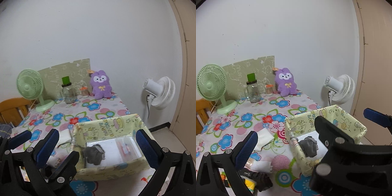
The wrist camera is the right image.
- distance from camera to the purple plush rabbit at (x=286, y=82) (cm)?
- 60.9 cm
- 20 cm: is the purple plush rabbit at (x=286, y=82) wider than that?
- No
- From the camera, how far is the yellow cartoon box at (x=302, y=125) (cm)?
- 28.7 cm
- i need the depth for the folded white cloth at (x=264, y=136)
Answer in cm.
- 29.3 cm
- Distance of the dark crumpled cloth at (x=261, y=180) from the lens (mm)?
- 144 mm
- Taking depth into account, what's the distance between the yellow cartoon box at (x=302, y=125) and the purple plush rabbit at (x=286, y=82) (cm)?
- 39.6 cm
